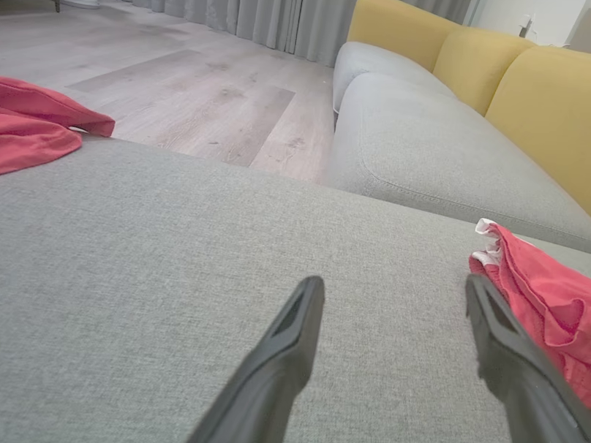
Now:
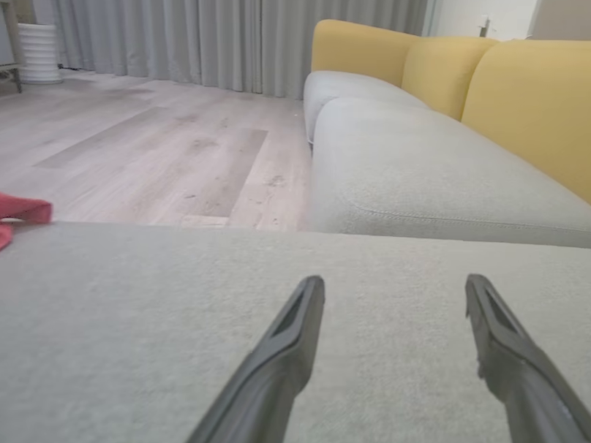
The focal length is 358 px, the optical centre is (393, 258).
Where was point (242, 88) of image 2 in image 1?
[275, 46]
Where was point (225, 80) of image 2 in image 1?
[260, 34]
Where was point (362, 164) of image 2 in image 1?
[385, 139]
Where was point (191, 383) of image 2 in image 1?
[237, 274]
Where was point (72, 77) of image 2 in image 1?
[109, 5]
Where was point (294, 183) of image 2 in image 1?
[313, 148]
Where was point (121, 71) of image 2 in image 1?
[158, 7]
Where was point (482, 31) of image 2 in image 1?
[522, 31]
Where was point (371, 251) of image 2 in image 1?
[384, 211]
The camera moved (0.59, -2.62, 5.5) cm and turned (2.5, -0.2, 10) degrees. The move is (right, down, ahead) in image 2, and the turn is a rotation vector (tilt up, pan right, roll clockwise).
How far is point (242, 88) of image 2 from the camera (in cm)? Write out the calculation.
Same point in image 1: (275, 46)
Lens distortion: small
With the camera's turn undone = (275, 46) rotated by (-2.5, 0.2, -10) degrees = (246, 90)
Shift in x = 246 - 242 = 4 px, too small to triangulate
Estimated depth ≈ 319.9 cm
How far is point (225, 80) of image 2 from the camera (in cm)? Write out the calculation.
Same point in image 1: (260, 34)
Lens distortion: small
With the camera's turn undone = (260, 34) rotated by (-2.5, 0.2, -10) degrees = (230, 81)
Shift in x = 230 - 225 = 5 px, too small to triangulate
Estimated depth ≈ 313.2 cm
